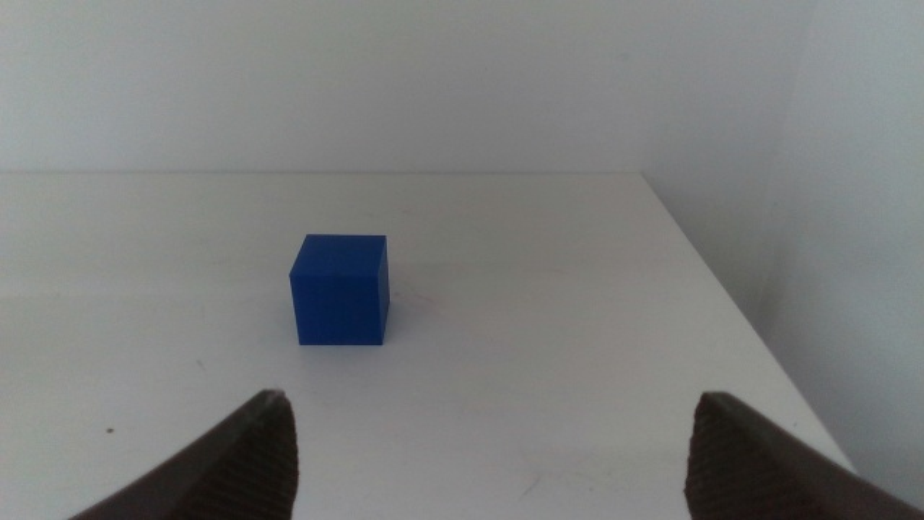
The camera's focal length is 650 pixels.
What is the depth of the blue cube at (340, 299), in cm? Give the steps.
Actual size: about 7.0 cm
Edge pixels: (340, 234), (340, 344)
Size in the image = 344 - 234 = 110 px
Distance = focal length * actual size / size in the image = 650 * 7.0 / 110 = 41.4 cm
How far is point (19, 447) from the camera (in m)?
0.327
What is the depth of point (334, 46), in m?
0.604
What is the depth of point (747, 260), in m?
0.727
